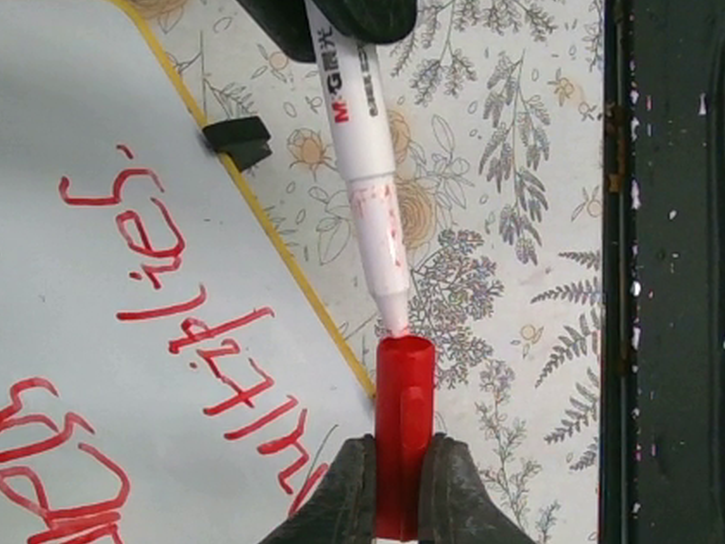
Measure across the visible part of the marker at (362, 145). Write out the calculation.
True size ≈ 5.2 cm
Edges: (340, 33), (401, 334)
Size in the image = √((401 - 340)² + (334 - 33)²) = 307 px
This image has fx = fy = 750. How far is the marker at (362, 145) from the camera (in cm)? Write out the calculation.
Distance = focal length × true size / size in the image = 750 × 5.2 / 307 = 12.7 cm
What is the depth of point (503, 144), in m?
0.383
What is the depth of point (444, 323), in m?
0.381
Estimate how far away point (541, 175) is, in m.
0.384
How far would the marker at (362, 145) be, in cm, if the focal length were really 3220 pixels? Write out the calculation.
Distance = focal length × true size / size in the image = 3220 × 5.2 / 307 = 54.5 cm
